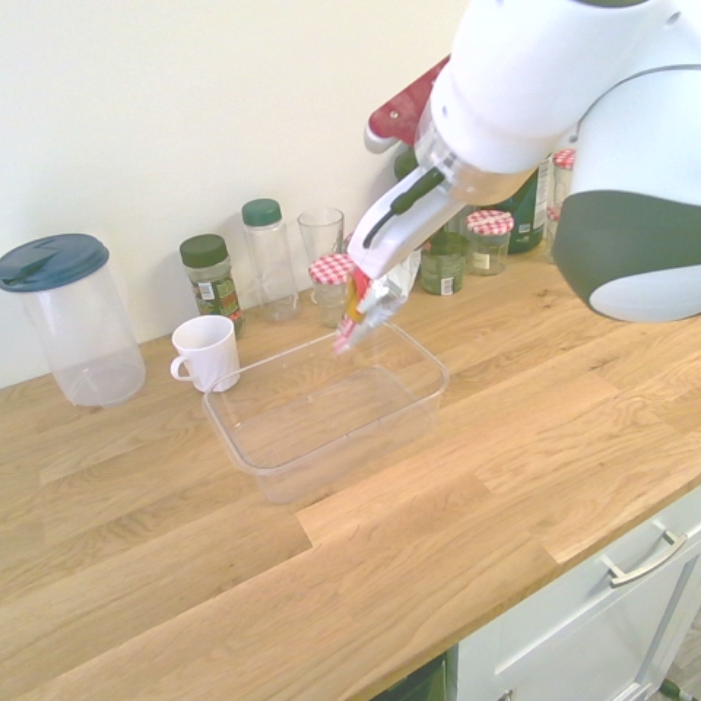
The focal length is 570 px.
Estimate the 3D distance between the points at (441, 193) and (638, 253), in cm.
17.0
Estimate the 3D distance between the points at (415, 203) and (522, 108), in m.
0.113
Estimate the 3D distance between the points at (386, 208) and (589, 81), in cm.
15.7
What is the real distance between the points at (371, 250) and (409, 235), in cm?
3.5
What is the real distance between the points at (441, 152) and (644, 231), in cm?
15.1
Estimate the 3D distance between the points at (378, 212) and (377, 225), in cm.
1.9
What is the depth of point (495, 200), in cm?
40.6
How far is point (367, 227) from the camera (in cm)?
40.9
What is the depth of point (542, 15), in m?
0.255
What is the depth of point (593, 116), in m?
0.316
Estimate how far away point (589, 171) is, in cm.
30.2
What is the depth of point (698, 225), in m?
0.257
